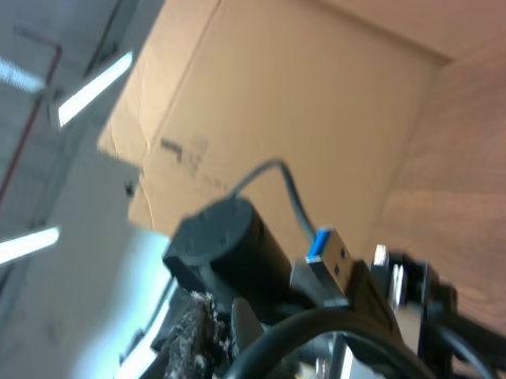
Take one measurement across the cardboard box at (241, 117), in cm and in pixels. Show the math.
Real size ≈ 80.0 cm
Opposite edges: (132, 72), (391, 180)
Size in the image = √((391 - 132)² + (180 - 72)²) = 281 px
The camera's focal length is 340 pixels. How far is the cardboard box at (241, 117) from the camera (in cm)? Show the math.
Depth = focal length × real size / size in the image = 340 × 80.0 / 281 = 96.8 cm
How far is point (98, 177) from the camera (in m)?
3.495
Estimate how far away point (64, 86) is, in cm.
306.6
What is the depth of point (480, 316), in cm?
50.9
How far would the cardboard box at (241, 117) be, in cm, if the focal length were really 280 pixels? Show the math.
Depth = focal length × real size / size in the image = 280 × 80.0 / 281 = 79.7 cm
